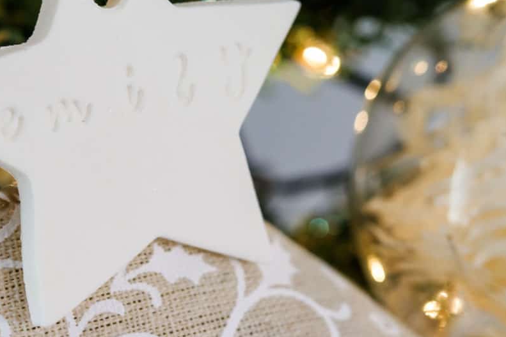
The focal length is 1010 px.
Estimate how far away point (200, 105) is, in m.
0.210
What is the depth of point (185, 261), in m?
0.212
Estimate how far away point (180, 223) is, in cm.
20.9
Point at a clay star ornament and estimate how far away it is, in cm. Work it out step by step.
Position in the image: (116, 122)
Edge pixels: (31, 316), (175, 6)
Size in the image = sqrt((175 - 31)**2 + (316 - 6)**2) = 342 px
Actual size ~ 6.8 cm
Depth = focal length * actual size / size in the image = 1010 * 6.8 / 342 = 20.1 cm
